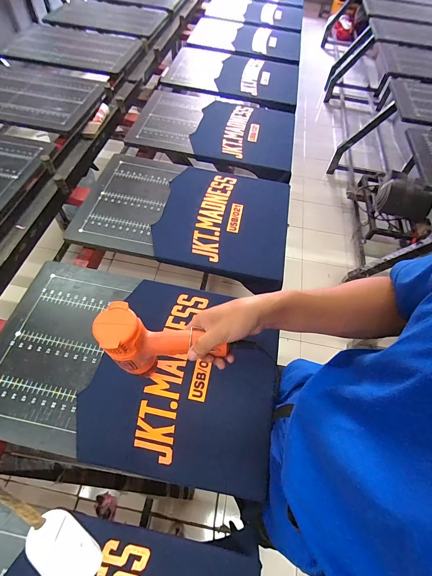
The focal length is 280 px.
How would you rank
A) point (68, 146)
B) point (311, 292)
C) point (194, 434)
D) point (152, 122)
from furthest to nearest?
point (152, 122), point (68, 146), point (194, 434), point (311, 292)

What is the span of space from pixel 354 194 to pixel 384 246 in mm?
460

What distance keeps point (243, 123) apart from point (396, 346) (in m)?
1.198

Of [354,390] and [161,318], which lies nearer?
[354,390]

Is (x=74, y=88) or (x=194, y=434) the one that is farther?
(x=74, y=88)

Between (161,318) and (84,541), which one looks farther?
(161,318)

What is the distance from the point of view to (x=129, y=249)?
2.479 feet

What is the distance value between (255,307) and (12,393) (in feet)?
1.659

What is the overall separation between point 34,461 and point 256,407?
1.683 feet

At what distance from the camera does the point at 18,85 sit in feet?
4.183

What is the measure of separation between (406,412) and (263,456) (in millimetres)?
336

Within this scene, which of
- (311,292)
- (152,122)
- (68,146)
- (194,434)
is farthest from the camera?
(152,122)

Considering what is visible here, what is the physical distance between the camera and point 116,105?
114.1 centimetres

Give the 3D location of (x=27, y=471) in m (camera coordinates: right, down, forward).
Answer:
(-0.416, 0.406, 0.562)

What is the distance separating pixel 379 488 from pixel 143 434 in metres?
0.396

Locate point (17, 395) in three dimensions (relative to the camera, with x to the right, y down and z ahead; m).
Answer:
(-0.388, 0.213, 0.512)

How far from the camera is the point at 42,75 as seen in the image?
4.430ft

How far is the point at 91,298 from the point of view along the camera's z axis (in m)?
0.653

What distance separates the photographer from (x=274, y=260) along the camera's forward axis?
783 mm

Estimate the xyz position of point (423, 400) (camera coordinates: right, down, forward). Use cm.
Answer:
(17.2, 9.5, 23.1)

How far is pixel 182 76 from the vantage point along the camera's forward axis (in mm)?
1462

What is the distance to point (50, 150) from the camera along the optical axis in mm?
1034

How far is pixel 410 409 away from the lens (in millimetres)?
239
